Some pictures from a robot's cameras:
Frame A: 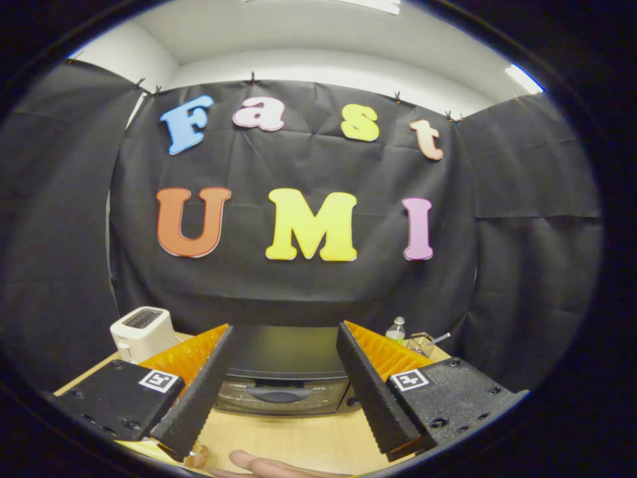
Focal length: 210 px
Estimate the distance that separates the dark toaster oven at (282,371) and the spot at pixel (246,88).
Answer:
My estimate is 129.1 cm.
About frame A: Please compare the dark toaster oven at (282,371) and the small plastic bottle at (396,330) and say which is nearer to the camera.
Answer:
The dark toaster oven, I think.
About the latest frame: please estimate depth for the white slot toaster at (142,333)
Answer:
Looks like 33.2 cm.
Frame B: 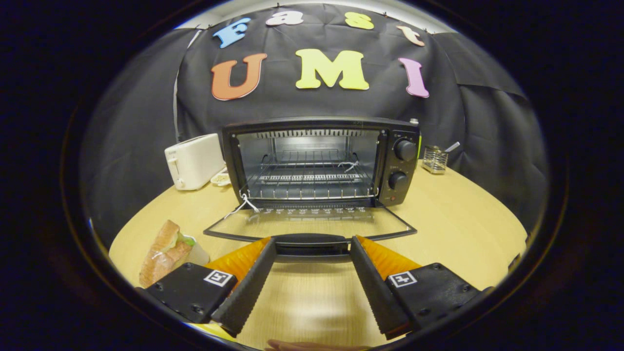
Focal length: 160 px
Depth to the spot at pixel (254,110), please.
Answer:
Estimated at 60.2 cm.
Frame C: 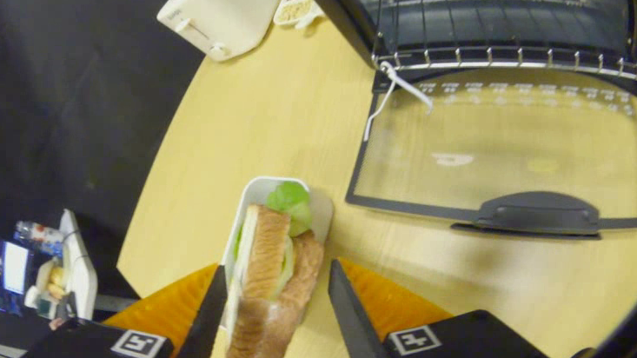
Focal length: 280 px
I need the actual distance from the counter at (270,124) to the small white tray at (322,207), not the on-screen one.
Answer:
14.8 cm
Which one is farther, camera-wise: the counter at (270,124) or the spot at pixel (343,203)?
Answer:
The counter at (270,124) is deeper.
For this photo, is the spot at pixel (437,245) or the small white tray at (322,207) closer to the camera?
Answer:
The spot at pixel (437,245) is in front.
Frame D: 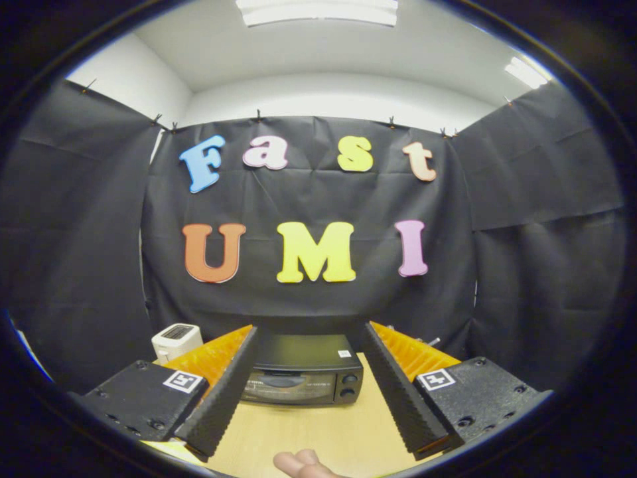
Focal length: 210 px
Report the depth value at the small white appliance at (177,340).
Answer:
It's roughly 49.2 cm from the lens.
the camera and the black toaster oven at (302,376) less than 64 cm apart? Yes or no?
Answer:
yes
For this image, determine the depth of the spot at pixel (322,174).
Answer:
It's roughly 100.8 cm from the lens.
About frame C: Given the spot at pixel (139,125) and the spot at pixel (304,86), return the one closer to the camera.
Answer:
The spot at pixel (304,86), by the look of it.
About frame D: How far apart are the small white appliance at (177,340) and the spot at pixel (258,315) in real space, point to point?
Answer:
About 38.7 cm apart.
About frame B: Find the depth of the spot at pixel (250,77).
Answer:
53.9 cm from the camera.
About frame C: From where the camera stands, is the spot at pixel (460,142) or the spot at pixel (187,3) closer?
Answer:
The spot at pixel (460,142) is closest.
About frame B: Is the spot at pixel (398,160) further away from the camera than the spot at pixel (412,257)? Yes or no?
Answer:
yes
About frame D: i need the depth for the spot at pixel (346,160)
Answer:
Around 103.5 cm.
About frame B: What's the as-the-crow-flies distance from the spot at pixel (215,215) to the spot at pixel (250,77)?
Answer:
My estimate is 69.8 cm.
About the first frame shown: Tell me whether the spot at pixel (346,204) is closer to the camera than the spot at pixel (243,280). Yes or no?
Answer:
no
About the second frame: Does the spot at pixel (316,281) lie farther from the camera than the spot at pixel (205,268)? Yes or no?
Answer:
yes
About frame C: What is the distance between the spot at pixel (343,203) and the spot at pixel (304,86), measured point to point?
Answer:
Looks like 17.1 cm.
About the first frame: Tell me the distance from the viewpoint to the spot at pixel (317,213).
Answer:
About 79.9 cm.
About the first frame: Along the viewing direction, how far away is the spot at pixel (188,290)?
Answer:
About 65.1 cm from the camera.
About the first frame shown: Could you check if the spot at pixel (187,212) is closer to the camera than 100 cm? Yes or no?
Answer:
yes
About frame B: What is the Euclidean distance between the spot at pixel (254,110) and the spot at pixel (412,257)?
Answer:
Best guess: 77.1 cm.
